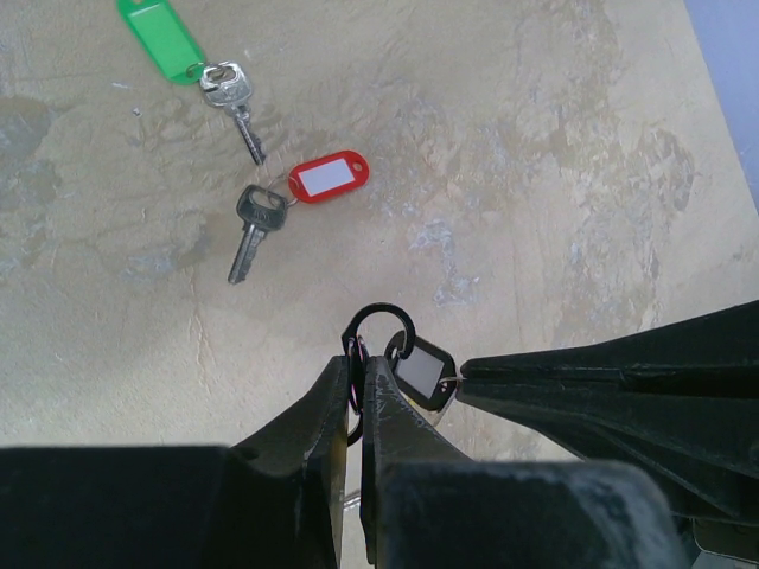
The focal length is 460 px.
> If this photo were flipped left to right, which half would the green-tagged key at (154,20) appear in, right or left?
right
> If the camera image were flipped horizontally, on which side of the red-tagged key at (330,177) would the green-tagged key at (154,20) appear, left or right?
right
